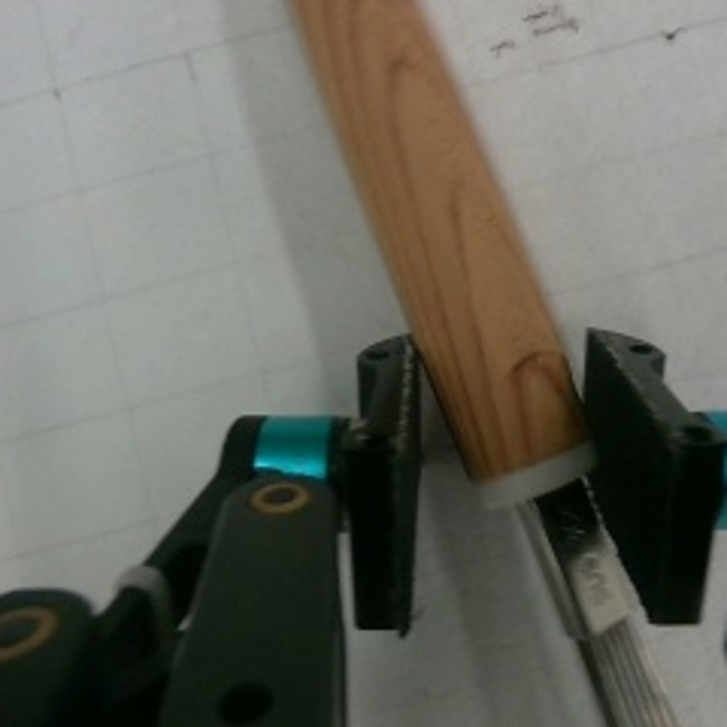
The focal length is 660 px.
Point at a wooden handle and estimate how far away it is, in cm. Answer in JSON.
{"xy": [483, 328], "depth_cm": 8.2}
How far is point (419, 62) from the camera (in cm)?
9.5
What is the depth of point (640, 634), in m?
0.099
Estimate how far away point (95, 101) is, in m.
0.114
